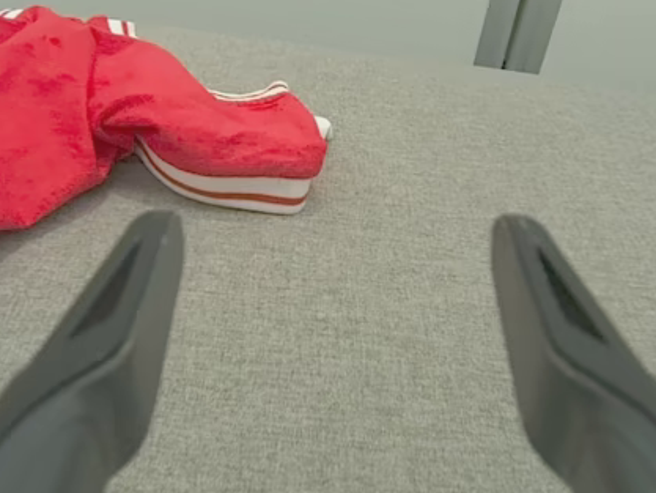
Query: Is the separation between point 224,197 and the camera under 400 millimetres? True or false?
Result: true
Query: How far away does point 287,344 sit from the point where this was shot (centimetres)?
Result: 27.3 centimetres
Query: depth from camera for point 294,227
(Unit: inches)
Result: 12.8 inches
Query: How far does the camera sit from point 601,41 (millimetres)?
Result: 828 millimetres
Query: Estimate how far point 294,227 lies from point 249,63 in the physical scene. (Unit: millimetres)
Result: 180 millimetres
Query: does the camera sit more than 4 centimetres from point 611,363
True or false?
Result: true
